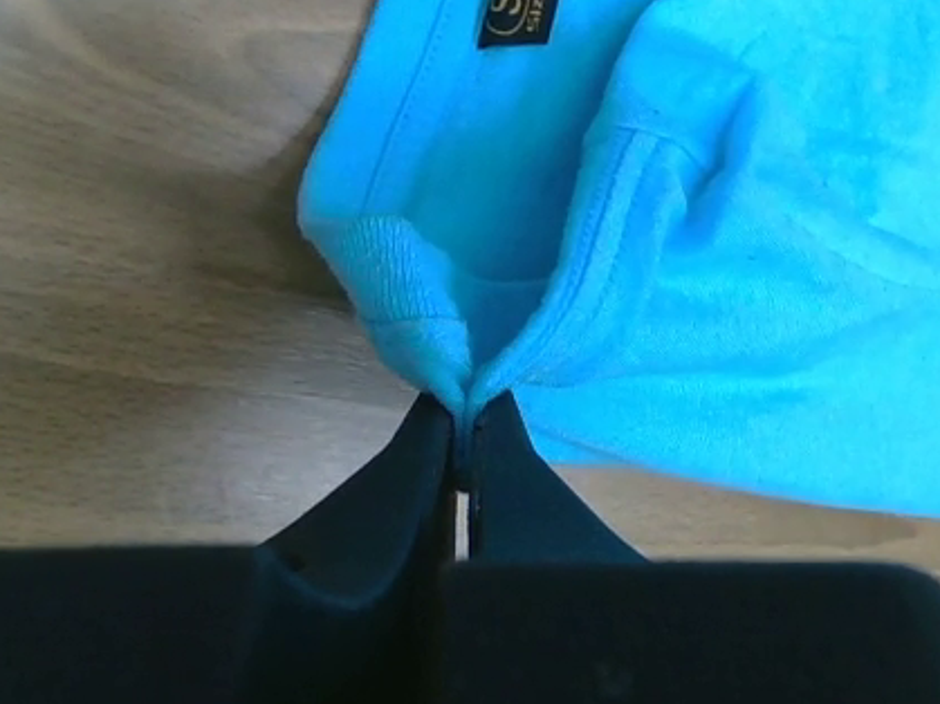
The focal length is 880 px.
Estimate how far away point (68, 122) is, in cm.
15.2
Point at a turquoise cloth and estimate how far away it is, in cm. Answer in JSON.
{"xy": [837, 207], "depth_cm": 21.8}
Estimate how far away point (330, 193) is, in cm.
17.1
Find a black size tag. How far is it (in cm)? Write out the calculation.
Position in the image: (523, 1)
Opposite edges: (488, 1), (552, 15)
Apparent size = √((552 − 488)² + (15 − 1)²) = 66 px
Real size ≈ 1.4 cm
Depth = focal length × real size / apparent size = 880 × 1.4 / 66 = 18.7 cm
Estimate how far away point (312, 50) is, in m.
0.17
